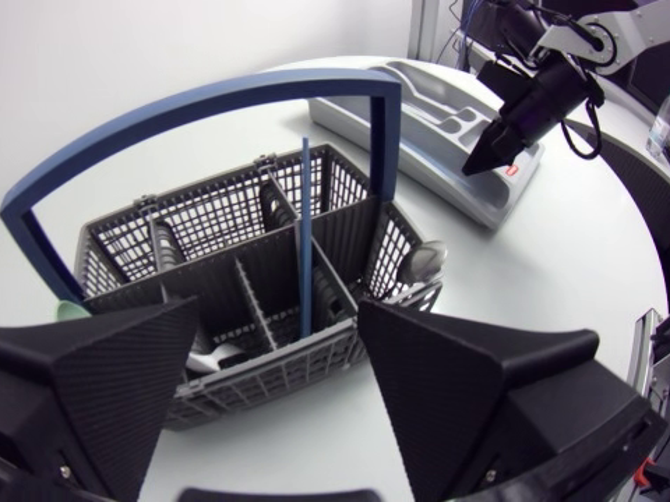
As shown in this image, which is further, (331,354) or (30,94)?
(30,94)

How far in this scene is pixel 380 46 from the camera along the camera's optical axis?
3.136 feet

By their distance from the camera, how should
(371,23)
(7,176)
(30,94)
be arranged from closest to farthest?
(30,94), (7,176), (371,23)

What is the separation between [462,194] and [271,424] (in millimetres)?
312

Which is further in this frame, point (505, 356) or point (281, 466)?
point (281, 466)

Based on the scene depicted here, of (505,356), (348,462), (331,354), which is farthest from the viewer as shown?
(348,462)

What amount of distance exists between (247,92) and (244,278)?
0.354ft

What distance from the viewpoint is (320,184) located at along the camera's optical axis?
0.943 ft

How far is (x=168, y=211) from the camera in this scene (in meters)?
0.217

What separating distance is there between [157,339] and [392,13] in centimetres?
122.7

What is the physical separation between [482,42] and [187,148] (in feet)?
3.854

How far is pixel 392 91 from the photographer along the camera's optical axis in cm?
14.9

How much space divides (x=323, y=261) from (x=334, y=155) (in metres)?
0.102

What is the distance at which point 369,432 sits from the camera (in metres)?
0.228

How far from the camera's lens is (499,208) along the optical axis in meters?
0.387

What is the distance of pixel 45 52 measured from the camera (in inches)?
10.38

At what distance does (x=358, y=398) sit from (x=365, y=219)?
14.7 cm

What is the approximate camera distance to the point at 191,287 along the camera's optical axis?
0.617 feet

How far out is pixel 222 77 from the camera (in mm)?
595

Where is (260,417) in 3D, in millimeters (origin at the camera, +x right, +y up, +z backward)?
(-55, -138, -228)

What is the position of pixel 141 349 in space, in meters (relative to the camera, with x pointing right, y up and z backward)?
(-0.045, -0.025, -0.062)

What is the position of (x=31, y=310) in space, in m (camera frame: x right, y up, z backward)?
(-0.358, -0.084, -0.245)

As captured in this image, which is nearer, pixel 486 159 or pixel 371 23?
pixel 486 159
